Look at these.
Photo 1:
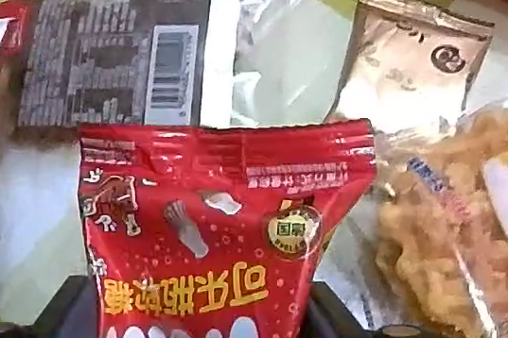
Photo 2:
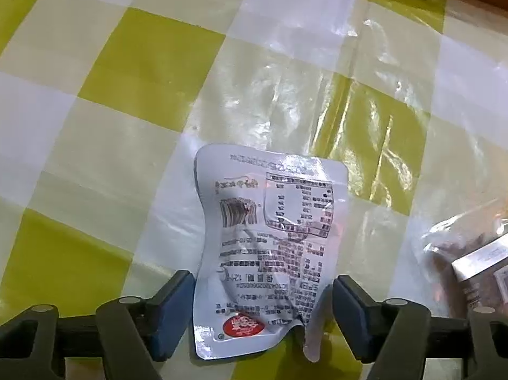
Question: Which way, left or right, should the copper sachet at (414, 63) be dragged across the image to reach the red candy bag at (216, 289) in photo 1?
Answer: left

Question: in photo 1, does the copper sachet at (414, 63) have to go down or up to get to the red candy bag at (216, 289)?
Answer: down

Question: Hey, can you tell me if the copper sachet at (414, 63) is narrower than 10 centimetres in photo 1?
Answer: yes

